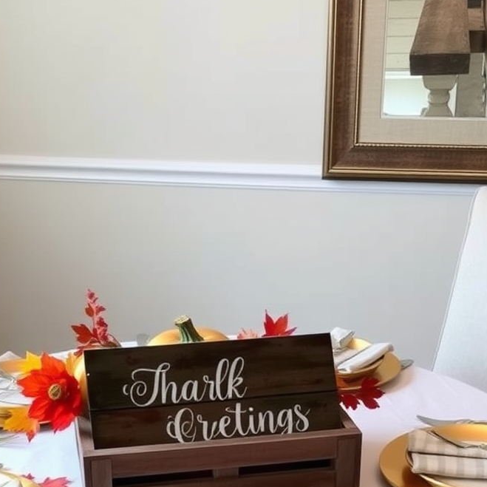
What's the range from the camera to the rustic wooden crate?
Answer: Around 2.11 m
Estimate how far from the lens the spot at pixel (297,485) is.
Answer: Around 2.15 m
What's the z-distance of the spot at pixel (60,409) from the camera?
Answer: Around 2.09 m
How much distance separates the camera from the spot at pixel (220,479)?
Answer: Around 2.12 m
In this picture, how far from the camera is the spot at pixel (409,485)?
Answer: Around 2.15 m
